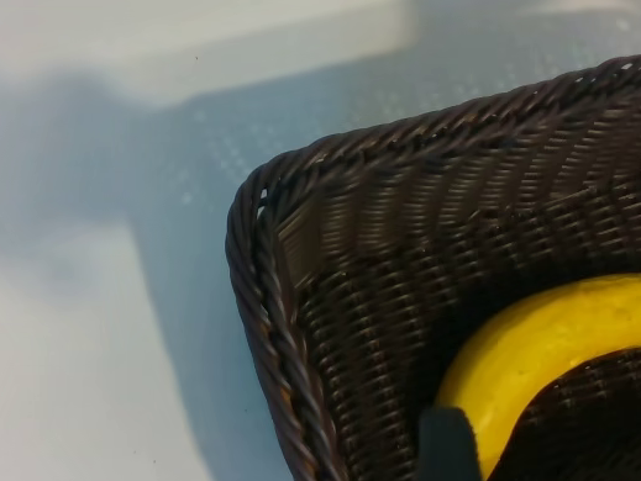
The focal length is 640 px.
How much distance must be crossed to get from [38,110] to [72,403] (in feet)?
0.249

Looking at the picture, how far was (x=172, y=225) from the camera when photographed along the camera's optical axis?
0.175 metres

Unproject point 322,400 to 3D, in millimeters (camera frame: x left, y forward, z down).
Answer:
(-1, 149, 37)

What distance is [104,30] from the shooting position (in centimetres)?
17.5

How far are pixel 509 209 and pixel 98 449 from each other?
0.130 metres

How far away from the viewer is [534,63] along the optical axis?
206mm

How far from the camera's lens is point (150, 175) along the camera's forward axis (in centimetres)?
17.5

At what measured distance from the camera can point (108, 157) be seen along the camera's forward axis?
0.173 metres

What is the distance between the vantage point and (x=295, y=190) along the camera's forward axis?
0.148 metres

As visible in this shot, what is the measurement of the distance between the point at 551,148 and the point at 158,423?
0.127 meters

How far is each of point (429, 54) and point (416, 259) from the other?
0.065 meters

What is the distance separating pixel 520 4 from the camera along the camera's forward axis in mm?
207

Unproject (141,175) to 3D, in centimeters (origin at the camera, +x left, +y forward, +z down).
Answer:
(4.8, 17.4, -1.7)

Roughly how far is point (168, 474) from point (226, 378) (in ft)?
0.092

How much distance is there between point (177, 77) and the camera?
179 millimetres

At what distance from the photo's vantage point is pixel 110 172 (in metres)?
0.172

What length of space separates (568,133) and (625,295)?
0.047 meters

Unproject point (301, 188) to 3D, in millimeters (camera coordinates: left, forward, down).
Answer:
(4, 148, -12)
